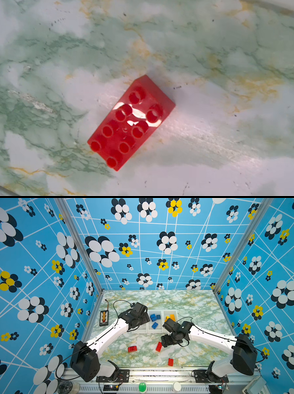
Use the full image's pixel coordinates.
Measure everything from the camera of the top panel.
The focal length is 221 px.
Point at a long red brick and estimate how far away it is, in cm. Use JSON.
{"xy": [131, 127], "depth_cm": 15.6}
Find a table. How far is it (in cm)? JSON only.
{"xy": [286, 136], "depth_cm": 15.3}
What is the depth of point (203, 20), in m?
0.144
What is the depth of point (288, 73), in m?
0.141
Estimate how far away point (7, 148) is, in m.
0.214
